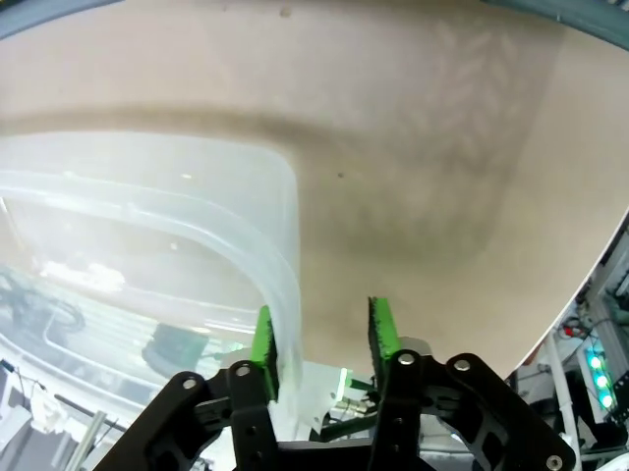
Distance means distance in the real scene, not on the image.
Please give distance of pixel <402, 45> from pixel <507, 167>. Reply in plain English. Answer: Just about 8.2 centimetres.
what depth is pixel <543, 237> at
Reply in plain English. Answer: Maybe 18.4 centimetres.
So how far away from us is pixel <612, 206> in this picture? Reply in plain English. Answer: That's 16.0 centimetres.
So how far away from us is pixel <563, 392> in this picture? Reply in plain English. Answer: Approximately 116.6 centimetres.
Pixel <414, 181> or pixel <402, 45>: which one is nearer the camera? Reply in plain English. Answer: Pixel <402, 45> is closer to the camera.
